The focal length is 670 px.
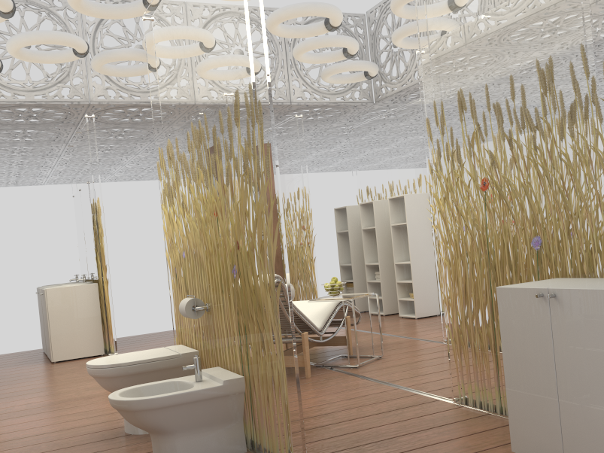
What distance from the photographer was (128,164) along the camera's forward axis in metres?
12.3

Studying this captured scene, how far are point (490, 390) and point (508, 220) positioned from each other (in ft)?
2.99

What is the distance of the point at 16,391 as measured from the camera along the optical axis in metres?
5.55

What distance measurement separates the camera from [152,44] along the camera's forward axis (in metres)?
4.31

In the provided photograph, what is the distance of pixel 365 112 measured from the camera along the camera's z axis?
31.4ft

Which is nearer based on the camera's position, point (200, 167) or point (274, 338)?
point (274, 338)

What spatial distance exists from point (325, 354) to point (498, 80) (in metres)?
3.34

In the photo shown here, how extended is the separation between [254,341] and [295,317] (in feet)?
6.61

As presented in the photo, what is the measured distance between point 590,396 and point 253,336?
142cm

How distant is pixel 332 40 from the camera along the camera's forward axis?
22.6 ft

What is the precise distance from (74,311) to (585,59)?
5.88m

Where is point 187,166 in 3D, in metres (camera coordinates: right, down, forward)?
(-0.65, -0.34, 3.80)

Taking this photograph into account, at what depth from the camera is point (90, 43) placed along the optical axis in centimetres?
753

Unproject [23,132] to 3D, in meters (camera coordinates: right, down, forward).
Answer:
(-3.58, -1.21, 8.61)

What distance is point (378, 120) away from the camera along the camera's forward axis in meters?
8.88

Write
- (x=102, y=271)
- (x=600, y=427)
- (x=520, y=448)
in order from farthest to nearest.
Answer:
(x=102, y=271) → (x=520, y=448) → (x=600, y=427)

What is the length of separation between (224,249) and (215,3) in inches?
46.1

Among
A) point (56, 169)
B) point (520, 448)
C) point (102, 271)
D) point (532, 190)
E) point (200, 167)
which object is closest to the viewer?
point (520, 448)

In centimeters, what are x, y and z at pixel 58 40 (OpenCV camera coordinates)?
(-217, -166, 600)

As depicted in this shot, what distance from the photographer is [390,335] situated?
22.0 feet

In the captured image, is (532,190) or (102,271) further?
(102,271)

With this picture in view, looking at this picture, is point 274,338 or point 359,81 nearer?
point 274,338

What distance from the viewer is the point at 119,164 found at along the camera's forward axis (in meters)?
12.2
